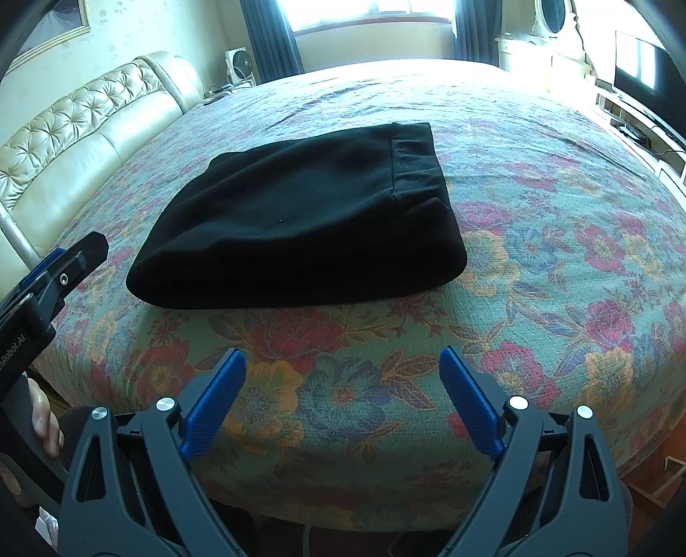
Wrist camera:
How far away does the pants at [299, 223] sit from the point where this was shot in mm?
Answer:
190
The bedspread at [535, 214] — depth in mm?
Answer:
226
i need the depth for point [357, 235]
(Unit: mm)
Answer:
180
